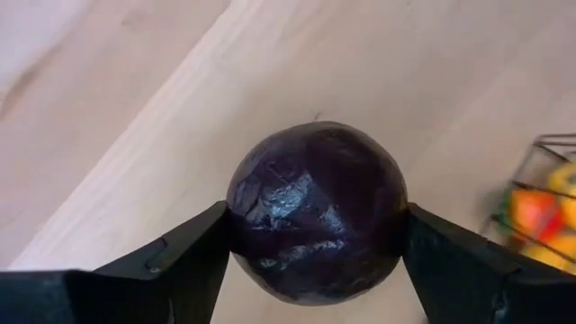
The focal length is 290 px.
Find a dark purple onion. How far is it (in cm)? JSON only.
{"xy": [317, 197], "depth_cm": 8.8}
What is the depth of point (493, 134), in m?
0.181
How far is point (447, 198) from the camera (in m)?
0.188
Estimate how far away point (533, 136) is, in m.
0.185
